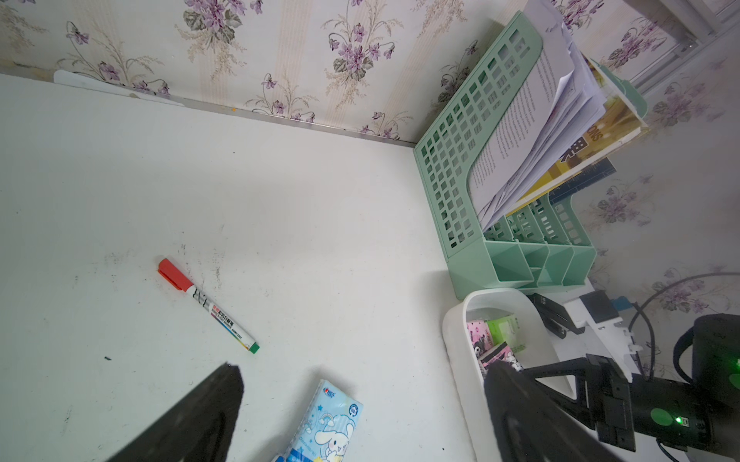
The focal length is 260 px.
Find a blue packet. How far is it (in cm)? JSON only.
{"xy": [320, 443], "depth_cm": 26.0}
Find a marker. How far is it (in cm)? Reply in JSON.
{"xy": [178, 280], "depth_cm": 29.0}
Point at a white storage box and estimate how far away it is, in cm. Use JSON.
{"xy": [491, 303], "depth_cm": 44.0}
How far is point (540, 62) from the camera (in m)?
0.338
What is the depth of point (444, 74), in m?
0.514
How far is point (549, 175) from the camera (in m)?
0.444
